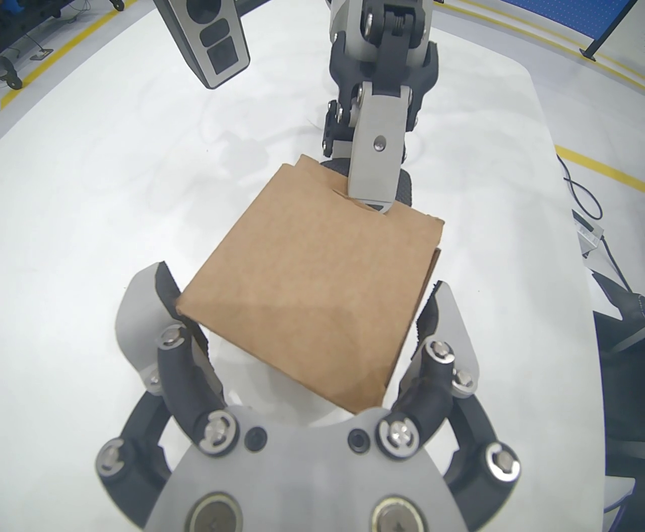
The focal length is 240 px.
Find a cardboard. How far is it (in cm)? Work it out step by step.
Pixel: (316, 283)
Edges: (228, 232), (411, 324)
Span in the image = √((411 - 228)² + (324 - 232)²) = 205 px
Physical span ≈ 8.6 cm
Depth = focal length × physical span / span in the image = 240 × 8.6 / 205 = 10.1 cm
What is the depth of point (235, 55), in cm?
13.5
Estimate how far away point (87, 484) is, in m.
0.122
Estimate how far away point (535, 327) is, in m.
0.190
